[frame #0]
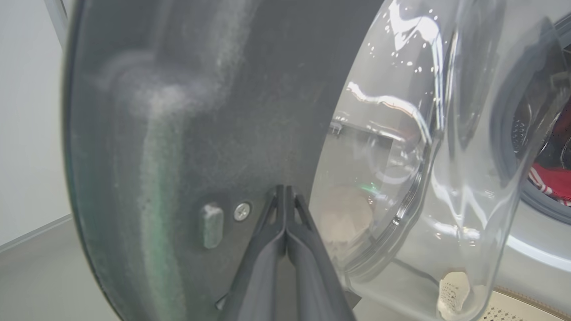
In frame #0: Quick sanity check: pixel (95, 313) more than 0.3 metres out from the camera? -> Yes
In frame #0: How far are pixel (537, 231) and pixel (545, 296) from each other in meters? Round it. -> 0.13
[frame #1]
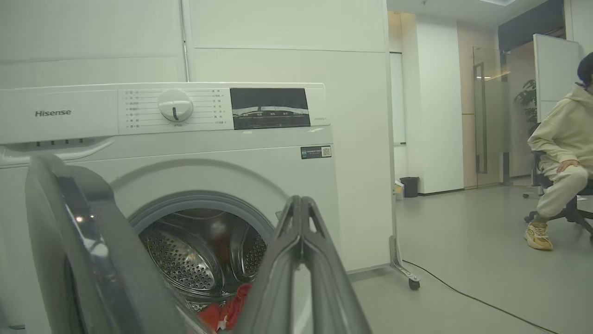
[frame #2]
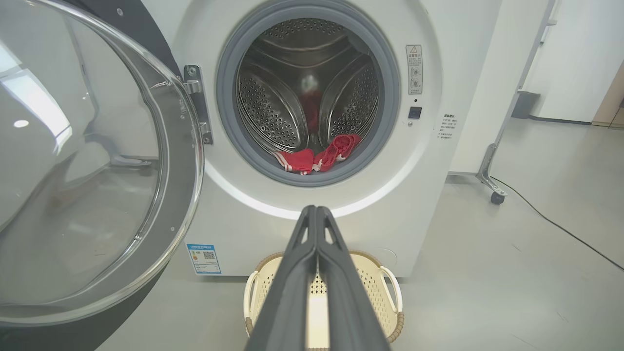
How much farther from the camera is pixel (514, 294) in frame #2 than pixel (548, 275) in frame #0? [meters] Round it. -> 0.22
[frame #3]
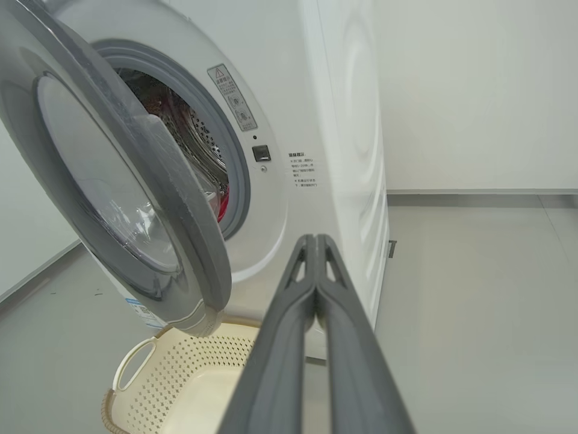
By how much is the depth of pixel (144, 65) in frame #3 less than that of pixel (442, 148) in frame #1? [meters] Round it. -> 2.62
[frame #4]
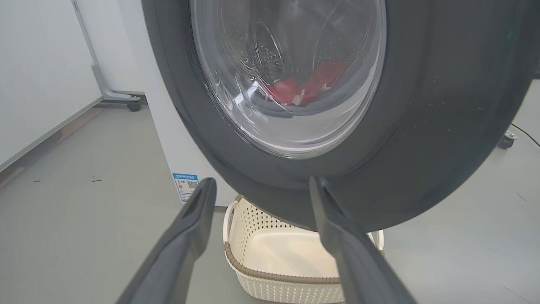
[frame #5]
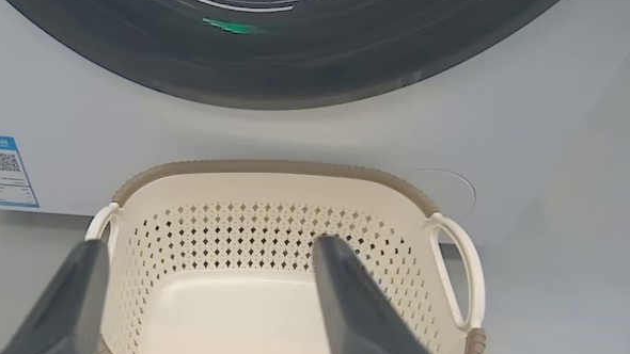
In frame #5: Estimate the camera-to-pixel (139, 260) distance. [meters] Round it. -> 0.47
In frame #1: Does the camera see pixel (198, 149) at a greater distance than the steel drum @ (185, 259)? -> No
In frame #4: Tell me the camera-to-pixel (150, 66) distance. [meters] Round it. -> 0.43
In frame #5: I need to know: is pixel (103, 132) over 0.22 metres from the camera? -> Yes
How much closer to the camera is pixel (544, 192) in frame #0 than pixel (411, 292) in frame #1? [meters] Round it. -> 0.64
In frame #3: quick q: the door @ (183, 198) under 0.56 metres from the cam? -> Yes
